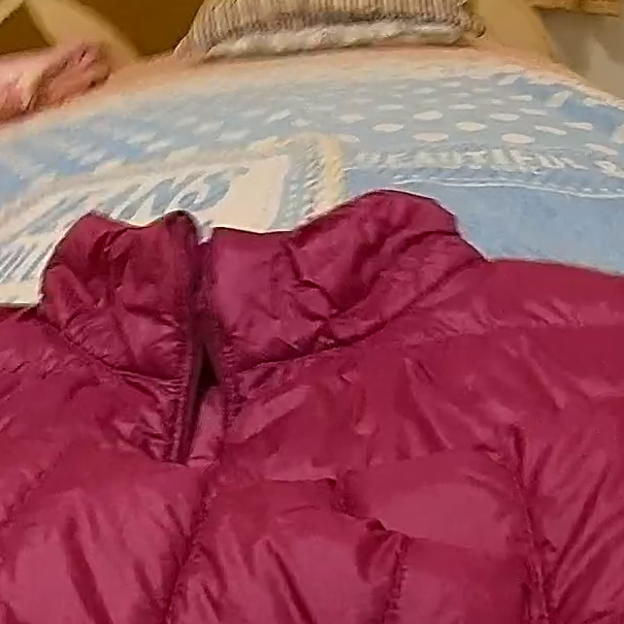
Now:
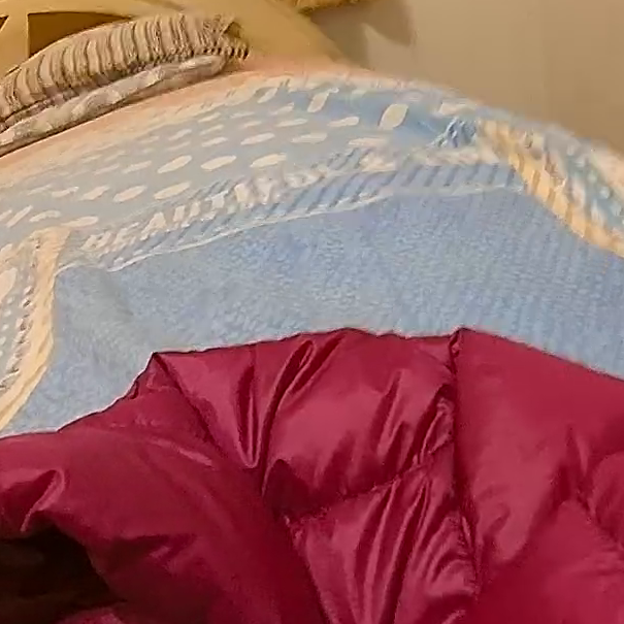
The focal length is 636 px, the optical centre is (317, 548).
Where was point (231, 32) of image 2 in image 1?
[467, 9]
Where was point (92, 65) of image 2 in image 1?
[334, 2]
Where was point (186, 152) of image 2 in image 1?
[436, 108]
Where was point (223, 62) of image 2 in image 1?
[457, 35]
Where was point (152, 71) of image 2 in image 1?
[389, 24]
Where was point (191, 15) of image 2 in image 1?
out of view
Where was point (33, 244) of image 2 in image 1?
[306, 142]
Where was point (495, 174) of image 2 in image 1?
out of view
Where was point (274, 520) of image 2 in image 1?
[576, 356]
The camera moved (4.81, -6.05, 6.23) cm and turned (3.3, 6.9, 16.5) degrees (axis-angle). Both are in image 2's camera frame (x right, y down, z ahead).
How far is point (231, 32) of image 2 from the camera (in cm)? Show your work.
Same point in image 1: (467, 9)
Lens distortion: too large to triangulate
Depth by eye ~ 105.8 cm
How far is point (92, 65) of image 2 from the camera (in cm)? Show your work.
Same point in image 1: (334, 2)
Lens distortion: too large to triangulate
Depth by eye ~ 89.4 cm
